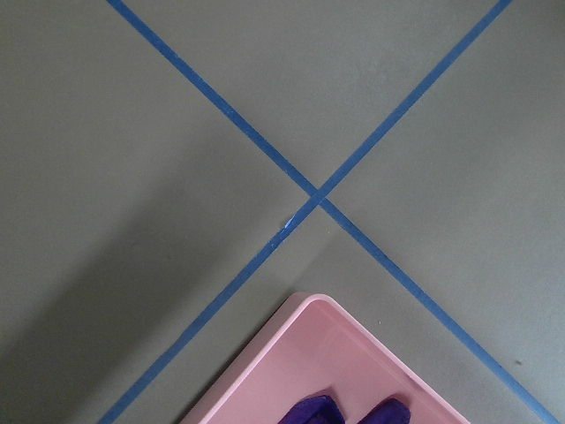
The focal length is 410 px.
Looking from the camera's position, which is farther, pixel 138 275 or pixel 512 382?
pixel 512 382

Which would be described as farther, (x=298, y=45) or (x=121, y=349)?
(x=298, y=45)

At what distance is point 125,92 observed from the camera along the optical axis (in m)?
0.38

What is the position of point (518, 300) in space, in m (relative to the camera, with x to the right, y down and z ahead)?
(0.237, 0.091, 0.410)

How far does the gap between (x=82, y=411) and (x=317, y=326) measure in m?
0.22

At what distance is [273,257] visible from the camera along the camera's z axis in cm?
38.8

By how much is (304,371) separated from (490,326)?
191mm

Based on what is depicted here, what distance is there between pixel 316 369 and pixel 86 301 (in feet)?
0.72

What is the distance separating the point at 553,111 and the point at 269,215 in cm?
31.9

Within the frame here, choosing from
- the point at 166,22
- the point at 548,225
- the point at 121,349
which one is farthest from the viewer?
the point at 548,225

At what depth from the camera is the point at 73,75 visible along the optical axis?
380 mm

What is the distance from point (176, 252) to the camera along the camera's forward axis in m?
0.38

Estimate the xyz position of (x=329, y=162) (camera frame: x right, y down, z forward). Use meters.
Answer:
(0.045, -0.048, 0.400)

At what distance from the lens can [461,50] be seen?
0.42m

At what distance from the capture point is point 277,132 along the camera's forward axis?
39.7 centimetres

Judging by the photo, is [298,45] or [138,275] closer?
[138,275]

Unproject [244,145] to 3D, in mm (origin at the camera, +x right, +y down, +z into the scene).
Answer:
(-38, -63, 393)

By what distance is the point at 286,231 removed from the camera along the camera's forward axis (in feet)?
1.28

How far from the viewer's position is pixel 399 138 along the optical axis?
40.9 centimetres

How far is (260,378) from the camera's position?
0.38m

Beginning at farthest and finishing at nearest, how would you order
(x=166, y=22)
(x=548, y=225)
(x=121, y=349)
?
(x=548, y=225)
(x=166, y=22)
(x=121, y=349)

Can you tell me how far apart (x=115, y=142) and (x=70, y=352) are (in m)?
0.19

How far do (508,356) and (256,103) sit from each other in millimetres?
353
